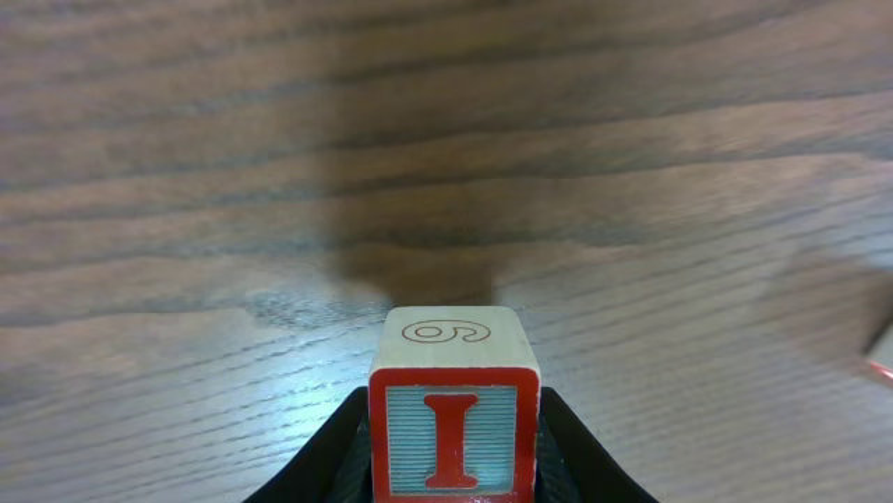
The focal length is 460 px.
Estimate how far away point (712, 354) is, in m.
0.14
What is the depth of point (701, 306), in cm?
13.3
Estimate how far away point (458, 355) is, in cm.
8.5
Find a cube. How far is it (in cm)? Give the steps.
Pixel: (454, 379)
Endpoints: (370, 405), (537, 405)
Apparent span = 537 - 370 = 167 px
Actual span ≈ 3.0 cm
Depth = focal length × actual span / apparent span = 460 × 3.0 / 167 = 8.3 cm
